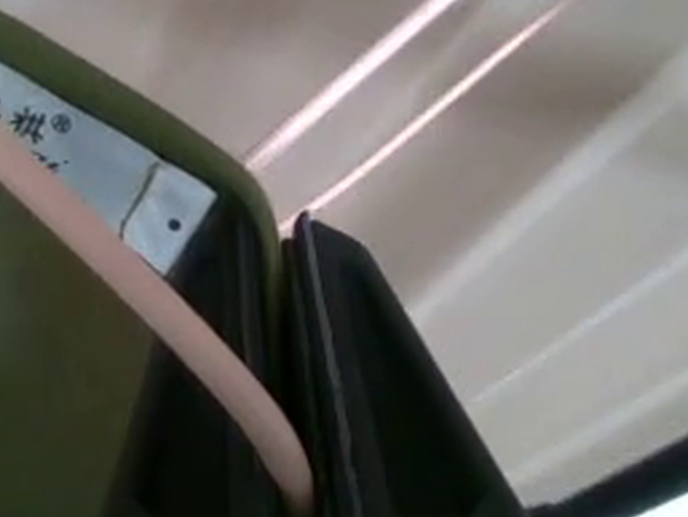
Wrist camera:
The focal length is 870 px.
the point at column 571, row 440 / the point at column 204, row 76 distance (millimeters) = 734
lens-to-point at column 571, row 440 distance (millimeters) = 1102
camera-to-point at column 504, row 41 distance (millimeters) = 601
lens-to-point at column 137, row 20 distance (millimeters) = 506
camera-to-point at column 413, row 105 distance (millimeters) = 634
